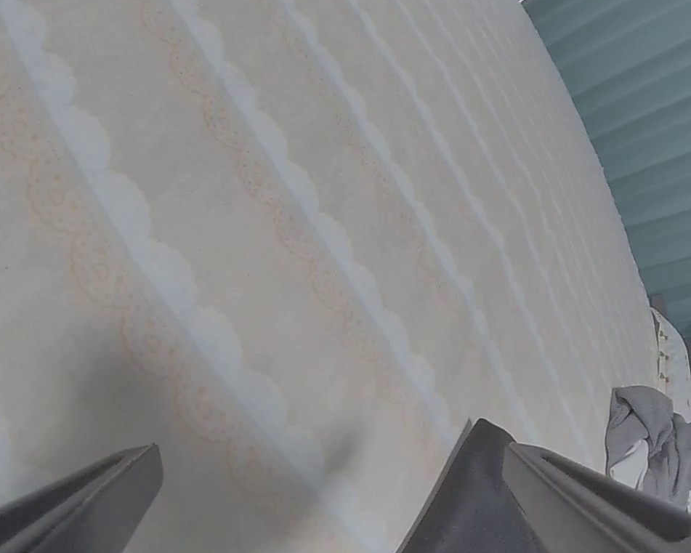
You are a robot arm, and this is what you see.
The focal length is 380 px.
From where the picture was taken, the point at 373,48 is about 25 cm away.
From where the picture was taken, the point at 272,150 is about 16 cm away.
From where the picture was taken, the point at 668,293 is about 134 cm away.
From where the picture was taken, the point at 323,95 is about 20 cm away.
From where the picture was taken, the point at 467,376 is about 23 cm away.
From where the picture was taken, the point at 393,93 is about 25 cm away.
